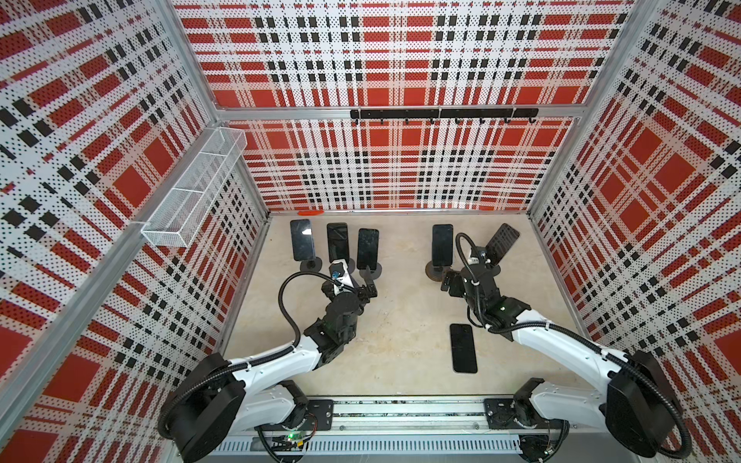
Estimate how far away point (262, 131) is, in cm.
98.1
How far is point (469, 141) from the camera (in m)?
1.025
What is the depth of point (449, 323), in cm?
90.5
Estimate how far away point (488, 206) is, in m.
1.262
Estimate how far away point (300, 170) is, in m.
1.118
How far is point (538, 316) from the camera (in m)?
0.562
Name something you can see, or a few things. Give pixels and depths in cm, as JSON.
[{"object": "black phone", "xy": [438, 231], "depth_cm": 93.8}, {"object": "tilted front black phone", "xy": [464, 355], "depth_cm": 84.3}, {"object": "black hook rail", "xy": [506, 114], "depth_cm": 89.4}, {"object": "black phone", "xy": [298, 227], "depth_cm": 99.4}, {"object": "stand", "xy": [308, 267], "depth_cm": 105.2}]
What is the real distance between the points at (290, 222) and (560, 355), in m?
0.853
